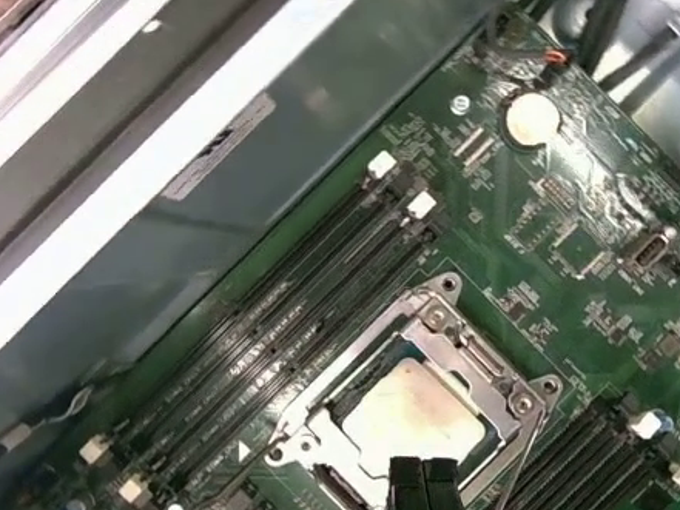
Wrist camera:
(1) hey which is further back, the spot at pixel (312, 33) or the spot at pixel (321, 447)
Solution: the spot at pixel (321, 447)
(2) Pick the nearer of the spot at pixel (421, 446) and the spot at pixel (438, 484).
Solution: the spot at pixel (438, 484)
(3) The spot at pixel (566, 459) is how far from the camera?
Solution: 23.0 cm
(4) Estimate depth: the spot at pixel (398, 365).
Solution: 22.8 cm
(5) Estimate depth: the spot at pixel (506, 315).
Solution: 23.3 cm
(6) need distance the spot at pixel (398, 365) to the spot at pixel (566, 459)
Solution: 7.6 cm
(7) Roughly how far is the spot at pixel (321, 447) from the spot at pixel (421, 446) in the actual scene?
Solution: 3.8 cm
